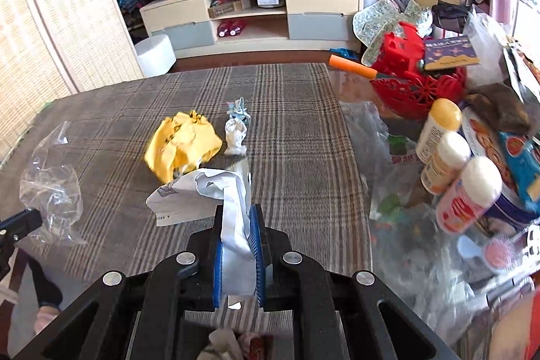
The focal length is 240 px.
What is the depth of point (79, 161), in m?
0.43
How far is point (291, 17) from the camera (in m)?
1.25
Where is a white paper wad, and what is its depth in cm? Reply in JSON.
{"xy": [235, 135], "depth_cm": 36.0}
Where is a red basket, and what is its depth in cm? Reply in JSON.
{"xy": [418, 90], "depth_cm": 26.7}
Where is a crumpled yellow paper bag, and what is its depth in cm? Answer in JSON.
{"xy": [184, 144], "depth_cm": 27.7}
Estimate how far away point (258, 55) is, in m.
1.45
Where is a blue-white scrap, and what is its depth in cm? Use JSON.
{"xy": [238, 108], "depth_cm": 39.8}
